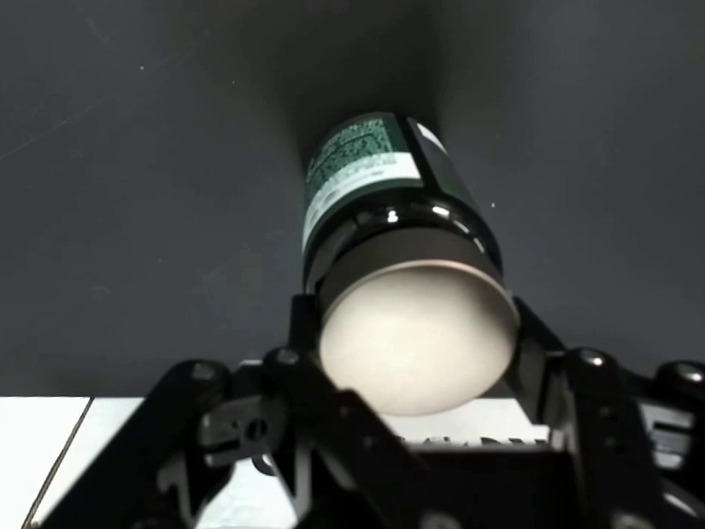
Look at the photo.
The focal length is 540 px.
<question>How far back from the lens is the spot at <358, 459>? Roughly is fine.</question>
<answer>Roughly 3 inches</answer>
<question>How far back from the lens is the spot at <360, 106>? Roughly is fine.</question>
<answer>Roughly 9 inches</answer>
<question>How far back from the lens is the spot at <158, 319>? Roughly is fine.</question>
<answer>Roughly 11 inches</answer>
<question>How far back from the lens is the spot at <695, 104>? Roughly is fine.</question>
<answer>Roughly 10 inches</answer>
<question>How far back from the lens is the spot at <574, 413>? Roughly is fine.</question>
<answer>Roughly 4 inches</answer>
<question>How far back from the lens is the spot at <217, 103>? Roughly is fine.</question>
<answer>Roughly 9 inches</answer>
